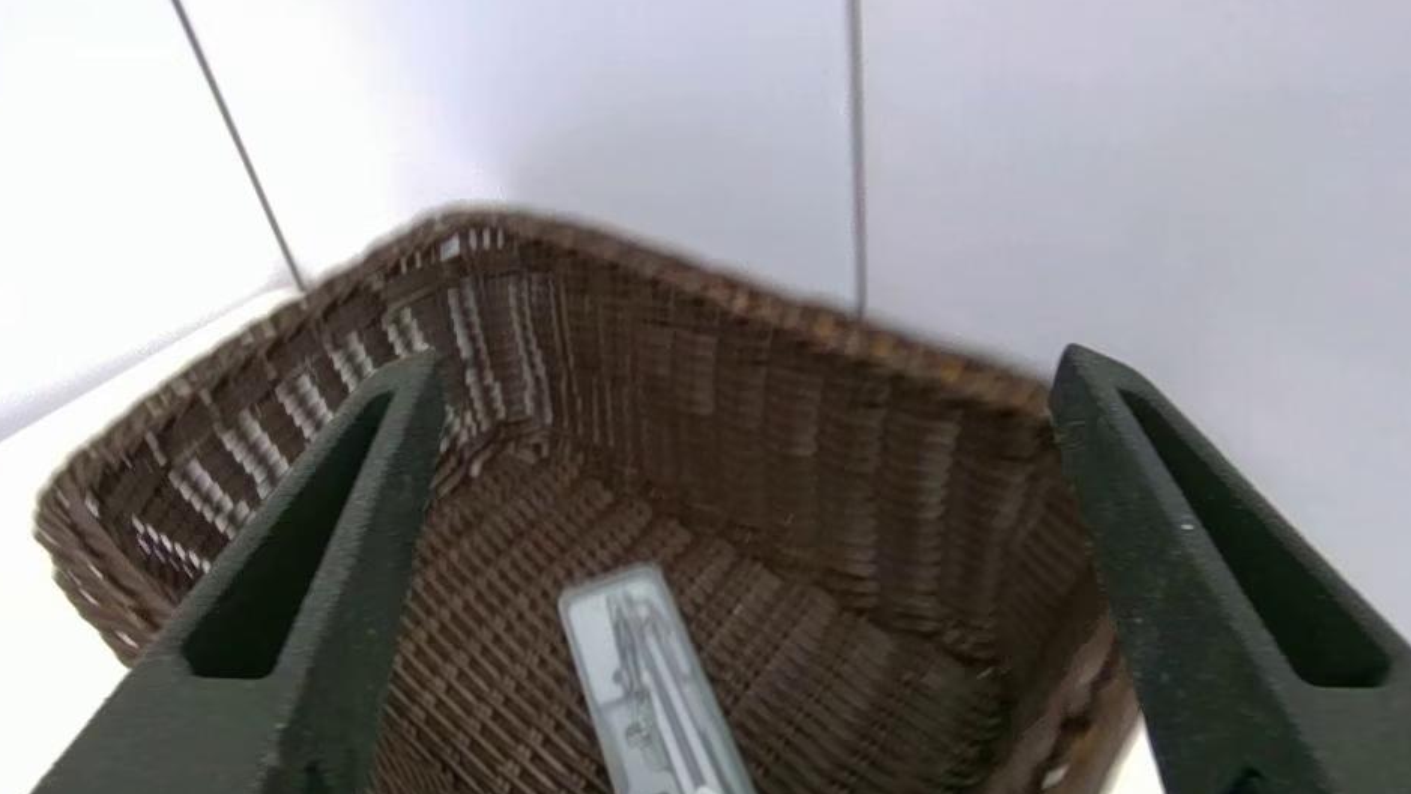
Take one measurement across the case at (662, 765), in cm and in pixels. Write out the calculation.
Actual span ≈ 3.7 cm
Edge pixels: (612, 781), (735, 743)
Span in pixels = √((735 − 612)² + (781 − 743)²) = 129 px
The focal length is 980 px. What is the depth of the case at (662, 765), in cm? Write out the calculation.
Distance = focal length × actual span ÷ span in pixels = 980 × 3.7 ÷ 129 = 28.1 cm
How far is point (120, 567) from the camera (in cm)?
26.9
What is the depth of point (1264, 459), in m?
0.234
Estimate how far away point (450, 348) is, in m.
0.402
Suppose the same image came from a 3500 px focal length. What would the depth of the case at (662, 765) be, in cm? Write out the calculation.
Distance = focal length × actual span ÷ span in pixels = 3500 × 3.7 ÷ 129 = 100.4 cm
